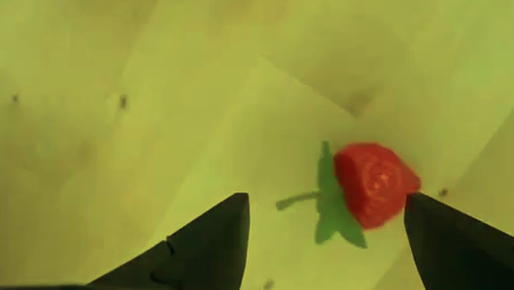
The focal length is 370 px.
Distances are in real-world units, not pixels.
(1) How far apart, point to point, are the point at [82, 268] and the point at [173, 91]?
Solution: 96 mm
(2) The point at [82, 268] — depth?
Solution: 180 mm
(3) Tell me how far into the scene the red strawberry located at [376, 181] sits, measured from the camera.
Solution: 125 mm
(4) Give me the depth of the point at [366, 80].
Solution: 138 mm
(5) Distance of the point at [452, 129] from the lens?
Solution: 134 mm
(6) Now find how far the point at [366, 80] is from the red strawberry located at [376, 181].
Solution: 40 mm
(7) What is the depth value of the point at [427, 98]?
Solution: 134 mm
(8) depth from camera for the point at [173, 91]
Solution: 156 mm
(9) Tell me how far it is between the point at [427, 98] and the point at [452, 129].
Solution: 16 mm
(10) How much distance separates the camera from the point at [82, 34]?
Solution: 160 mm
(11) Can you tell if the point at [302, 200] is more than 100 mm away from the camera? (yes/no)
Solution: yes
